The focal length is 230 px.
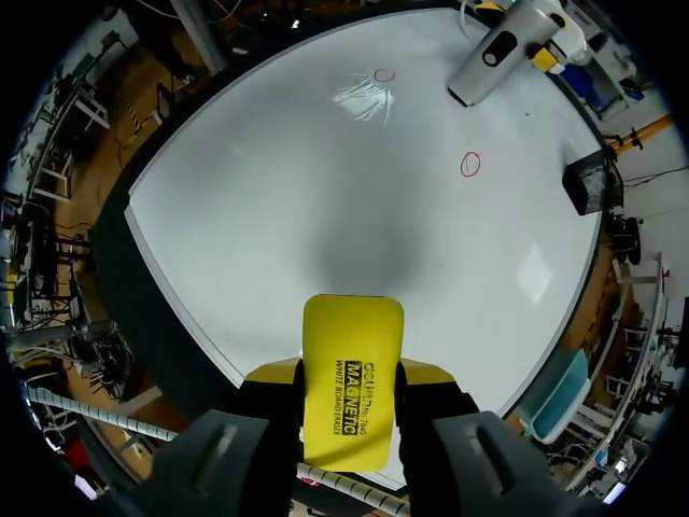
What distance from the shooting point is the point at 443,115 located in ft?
0.717

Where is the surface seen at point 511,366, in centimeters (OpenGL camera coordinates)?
(19.8, -12.6, -20.4)

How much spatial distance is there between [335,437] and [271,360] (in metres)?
0.132

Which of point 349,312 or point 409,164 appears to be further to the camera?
point 409,164

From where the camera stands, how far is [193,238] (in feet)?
0.659

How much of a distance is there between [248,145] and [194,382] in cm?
27.8

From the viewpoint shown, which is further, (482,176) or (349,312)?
(482,176)

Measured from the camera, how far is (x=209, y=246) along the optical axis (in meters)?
0.201

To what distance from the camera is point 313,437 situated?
0.280 ft

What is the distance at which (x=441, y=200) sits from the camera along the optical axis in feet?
0.694

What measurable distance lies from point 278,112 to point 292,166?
82 millimetres

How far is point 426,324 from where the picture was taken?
204 millimetres

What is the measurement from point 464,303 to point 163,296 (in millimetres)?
333

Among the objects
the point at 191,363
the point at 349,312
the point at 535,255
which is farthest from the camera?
the point at 535,255

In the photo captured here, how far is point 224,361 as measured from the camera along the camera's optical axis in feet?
0.639

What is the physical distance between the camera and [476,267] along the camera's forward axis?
209 mm

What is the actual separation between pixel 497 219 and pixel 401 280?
0.448ft

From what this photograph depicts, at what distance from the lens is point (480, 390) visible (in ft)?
0.660

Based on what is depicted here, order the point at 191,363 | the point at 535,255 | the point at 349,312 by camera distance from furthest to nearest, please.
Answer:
1. the point at 535,255
2. the point at 191,363
3. the point at 349,312

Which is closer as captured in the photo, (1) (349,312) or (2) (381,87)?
(1) (349,312)

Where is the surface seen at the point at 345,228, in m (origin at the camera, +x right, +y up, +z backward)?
(-0.005, 0.032, -0.206)

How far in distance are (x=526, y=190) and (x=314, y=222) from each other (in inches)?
10.62

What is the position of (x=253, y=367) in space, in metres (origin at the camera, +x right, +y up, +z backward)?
(-0.097, -0.104, -0.196)
